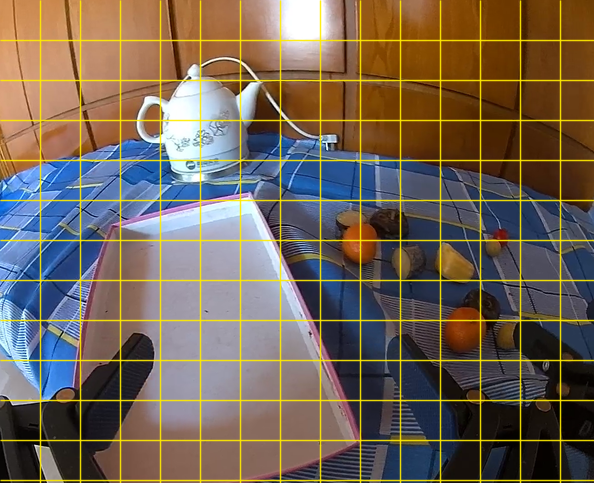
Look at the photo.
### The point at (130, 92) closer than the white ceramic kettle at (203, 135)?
nope

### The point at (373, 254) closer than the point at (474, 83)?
yep

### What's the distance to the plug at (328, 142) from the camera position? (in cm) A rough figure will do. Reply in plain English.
Looks like 55 centimetres.

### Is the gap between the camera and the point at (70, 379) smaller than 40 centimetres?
yep

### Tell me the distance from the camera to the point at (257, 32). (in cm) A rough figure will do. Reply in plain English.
Its depth is about 46 centimetres.

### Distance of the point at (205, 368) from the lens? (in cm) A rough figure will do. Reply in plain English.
Looks like 19 centimetres.

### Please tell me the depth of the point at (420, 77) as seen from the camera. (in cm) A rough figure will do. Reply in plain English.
The depth is 45 centimetres.

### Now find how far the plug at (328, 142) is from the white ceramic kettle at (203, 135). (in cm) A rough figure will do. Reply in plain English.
They're about 26 centimetres apart.

